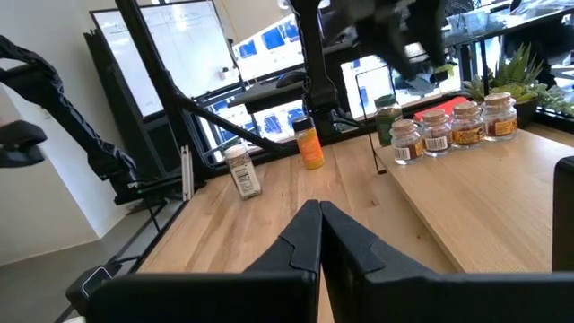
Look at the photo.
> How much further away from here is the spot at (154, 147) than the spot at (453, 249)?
around 2.29 m
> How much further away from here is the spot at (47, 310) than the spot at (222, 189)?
around 1.13 m
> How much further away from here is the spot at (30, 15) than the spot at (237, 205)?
around 1.58 m
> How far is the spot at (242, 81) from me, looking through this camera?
around 3.20 m
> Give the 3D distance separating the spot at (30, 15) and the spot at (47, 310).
around 2.11 m
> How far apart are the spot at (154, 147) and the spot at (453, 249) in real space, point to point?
around 2.67 m
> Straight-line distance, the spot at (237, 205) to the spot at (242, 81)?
around 2.81 m
